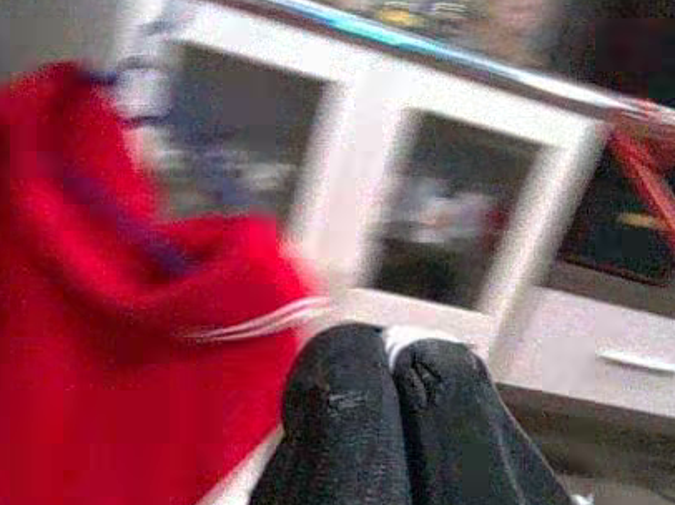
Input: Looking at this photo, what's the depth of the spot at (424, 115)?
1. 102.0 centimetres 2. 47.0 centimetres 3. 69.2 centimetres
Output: 1. 102.0 centimetres
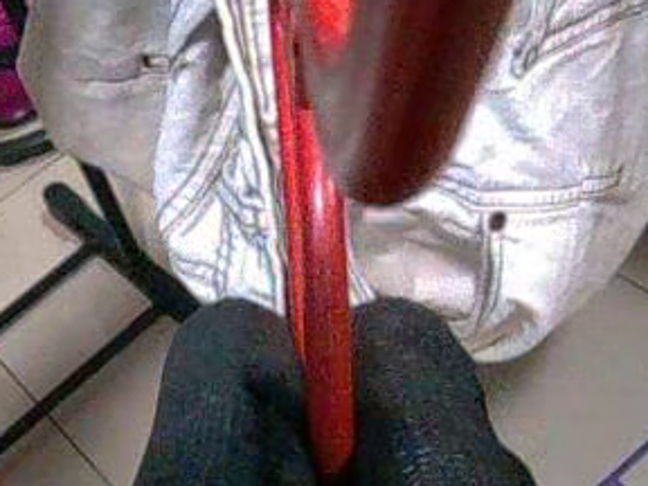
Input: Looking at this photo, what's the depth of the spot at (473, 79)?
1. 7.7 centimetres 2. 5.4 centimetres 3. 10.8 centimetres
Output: 2. 5.4 centimetres
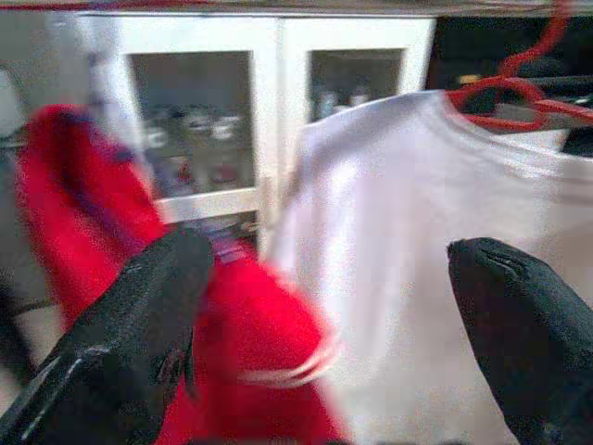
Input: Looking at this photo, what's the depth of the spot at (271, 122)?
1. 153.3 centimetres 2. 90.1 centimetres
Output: 2. 90.1 centimetres
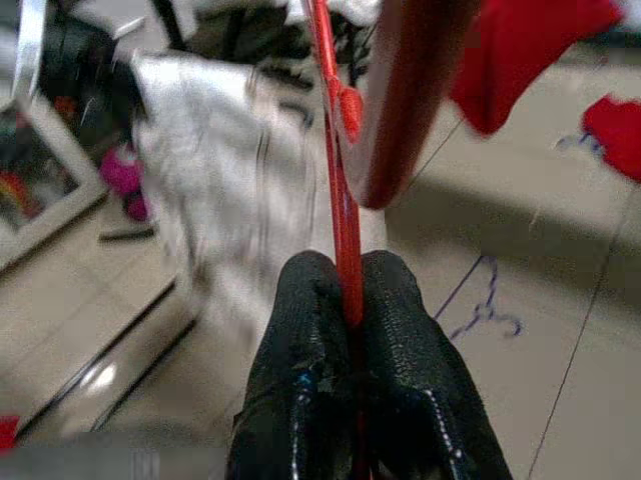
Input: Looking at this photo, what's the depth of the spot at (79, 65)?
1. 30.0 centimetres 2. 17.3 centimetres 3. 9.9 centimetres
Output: 1. 30.0 centimetres
